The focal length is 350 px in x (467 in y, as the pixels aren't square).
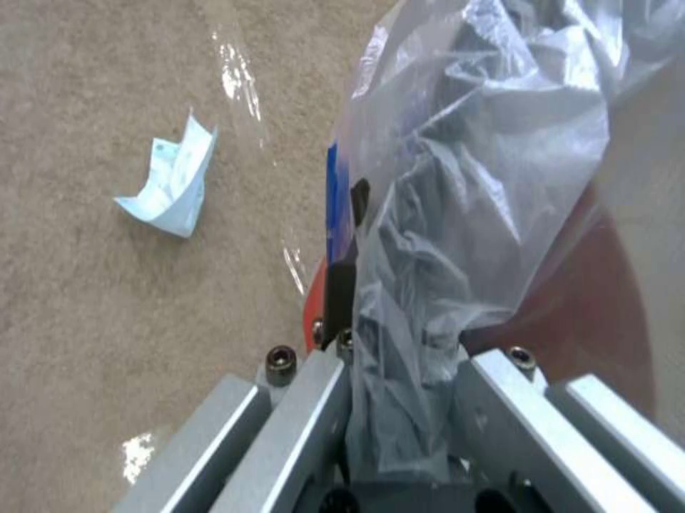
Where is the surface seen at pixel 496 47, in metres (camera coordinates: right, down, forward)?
(0.037, -0.038, 0.084)

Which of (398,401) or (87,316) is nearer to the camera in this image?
(398,401)

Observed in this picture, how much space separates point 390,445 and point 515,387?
1.27 inches

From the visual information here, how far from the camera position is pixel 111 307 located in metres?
0.352

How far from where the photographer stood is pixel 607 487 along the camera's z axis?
0.061m

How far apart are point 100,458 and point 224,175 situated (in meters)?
0.252

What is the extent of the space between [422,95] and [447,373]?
0.054 m

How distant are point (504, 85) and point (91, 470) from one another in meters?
0.398

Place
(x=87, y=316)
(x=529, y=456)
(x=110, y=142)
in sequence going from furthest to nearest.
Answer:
(x=110, y=142) → (x=87, y=316) → (x=529, y=456)

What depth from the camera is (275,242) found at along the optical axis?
419 millimetres

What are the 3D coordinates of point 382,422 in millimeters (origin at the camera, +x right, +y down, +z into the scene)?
(10, 32, 89)

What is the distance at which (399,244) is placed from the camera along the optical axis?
84 mm

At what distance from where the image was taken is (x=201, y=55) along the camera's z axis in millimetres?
454

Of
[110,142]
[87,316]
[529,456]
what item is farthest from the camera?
[110,142]

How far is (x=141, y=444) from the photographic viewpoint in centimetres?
33.0

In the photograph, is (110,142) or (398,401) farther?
(110,142)

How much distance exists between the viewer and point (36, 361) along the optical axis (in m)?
0.323

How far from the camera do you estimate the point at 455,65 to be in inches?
3.27

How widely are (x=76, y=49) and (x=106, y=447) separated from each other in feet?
1.128

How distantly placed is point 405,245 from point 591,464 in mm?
48

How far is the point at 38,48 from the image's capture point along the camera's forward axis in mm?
397

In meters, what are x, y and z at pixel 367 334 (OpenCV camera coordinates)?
(0.006, 0.015, 0.087)

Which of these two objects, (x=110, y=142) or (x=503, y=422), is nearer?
(x=503, y=422)
